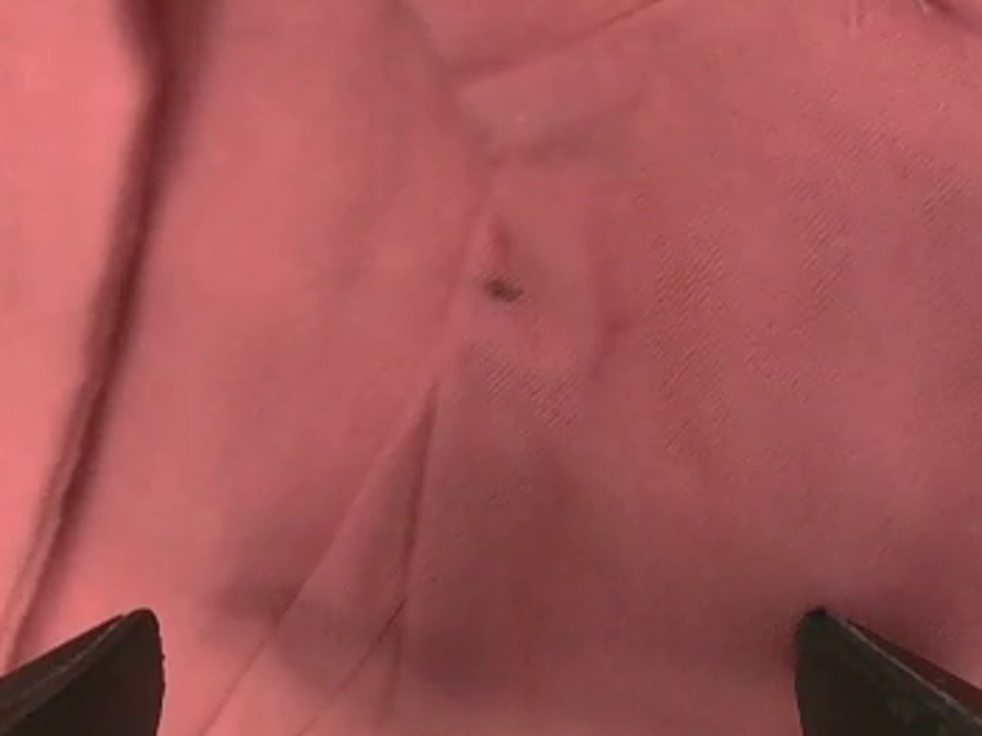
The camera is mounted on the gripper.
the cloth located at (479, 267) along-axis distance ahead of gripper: 0.031 m
